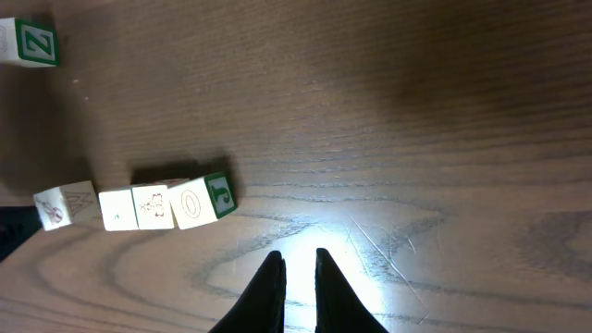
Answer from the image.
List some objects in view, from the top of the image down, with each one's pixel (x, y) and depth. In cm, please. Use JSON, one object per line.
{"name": "white toy block", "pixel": [23, 43], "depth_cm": 22.5}
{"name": "white toy block", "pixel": [202, 201], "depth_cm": 19.3}
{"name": "white toy block", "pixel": [151, 201], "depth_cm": 20.6}
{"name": "white toy block", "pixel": [57, 207], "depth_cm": 23.8}
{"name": "white toy block", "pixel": [118, 212], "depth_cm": 21.5}

